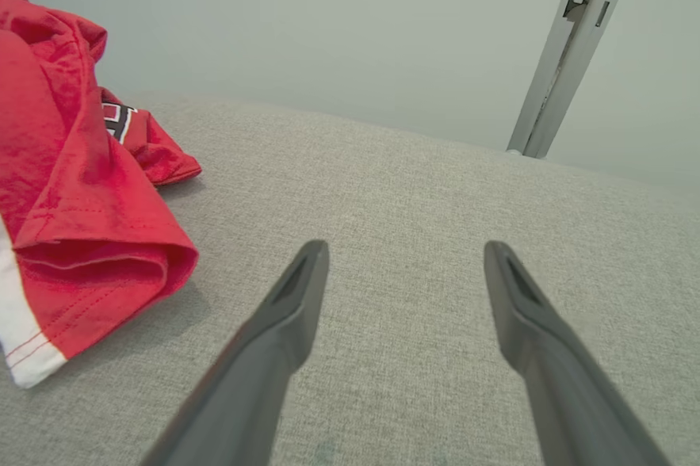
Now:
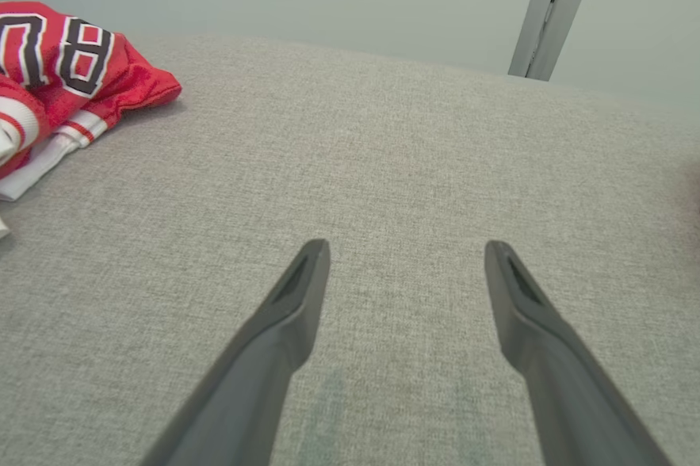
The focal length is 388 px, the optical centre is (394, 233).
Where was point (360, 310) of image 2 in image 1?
[351, 410]
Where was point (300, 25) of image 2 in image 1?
[317, 85]
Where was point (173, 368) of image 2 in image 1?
hidden
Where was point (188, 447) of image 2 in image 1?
on the gripper
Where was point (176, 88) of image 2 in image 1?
[198, 169]
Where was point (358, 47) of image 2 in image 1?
[370, 107]
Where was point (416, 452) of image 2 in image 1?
out of view
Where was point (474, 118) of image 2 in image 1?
[471, 206]
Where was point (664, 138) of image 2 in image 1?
[651, 232]
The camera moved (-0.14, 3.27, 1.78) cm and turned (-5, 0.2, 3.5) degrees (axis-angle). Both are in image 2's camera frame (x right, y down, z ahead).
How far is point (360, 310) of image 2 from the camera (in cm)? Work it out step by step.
Match in image 1: (351, 410)
Lens distortion: small
Corrected for the turn = (351, 410) rotated by (5, -0.2, -3.5) degrees = (361, 373)
Disparity in y = 373 − 310 = 63 px
Pixels from centre = 373 − 233 = 140 px
Depth = (focal length × move down − pixels from centre × move ahead) ÷ disparity = (388 × 3.27 − 140 × 1.78) ÷ 63 = (1268.76 − 249.2) ÷ 63 = 1019.56 ÷ 63 = 16.2 cm
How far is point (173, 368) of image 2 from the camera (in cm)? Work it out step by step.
Match in image 1: hidden, so can't triangulate
Estimated depth ≈ 13.7 cm
